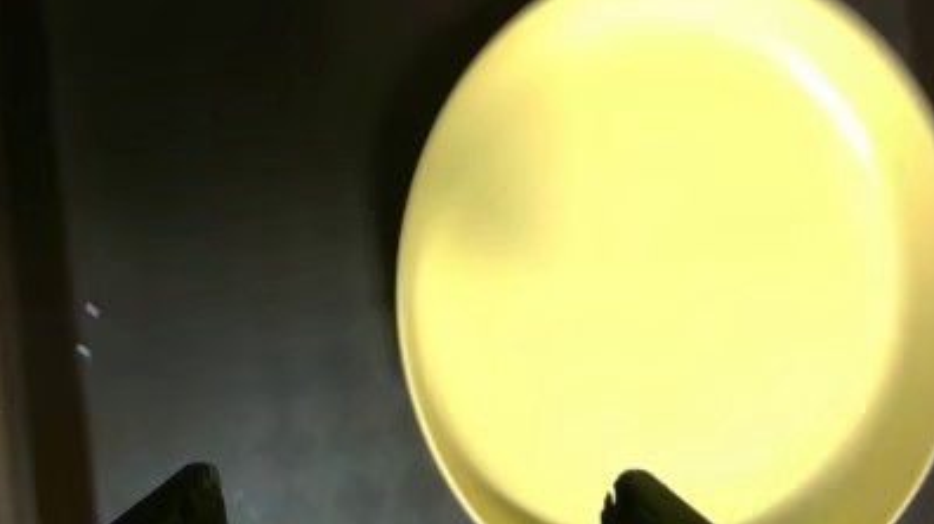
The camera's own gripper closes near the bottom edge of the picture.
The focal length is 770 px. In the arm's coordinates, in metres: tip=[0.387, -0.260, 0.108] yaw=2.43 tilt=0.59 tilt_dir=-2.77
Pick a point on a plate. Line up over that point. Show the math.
Plate: pixel (687, 244)
Spot straight below the gripper: (287, 388)
Error right in the picture ~ 0.118 m
Error up in the picture ~ 0.040 m
Picture right, in the arm's axes = (cos(yaw), sin(yaw)) = (cos(2.43), sin(2.43)) = (-0.757, 0.653)
Picture up, in the arm's axes = (-sin(yaw), cos(yaw)) = (-0.653, -0.757)
Move = error right * picture right + error up * picture up = 0.118 * (-0.757, 0.653) + 0.040 * (-0.653, -0.757) = (-0.115, 0.047) m
Target = tip + move = (0.387, -0.260) + (-0.115, 0.047) = (0.272, -0.213) m
Length of the move = sqrt((-0.115)**2 + 0.047**2) = 0.124 m
Already lined up (within 0.02 m)? 0.124 >= 0.02, so no
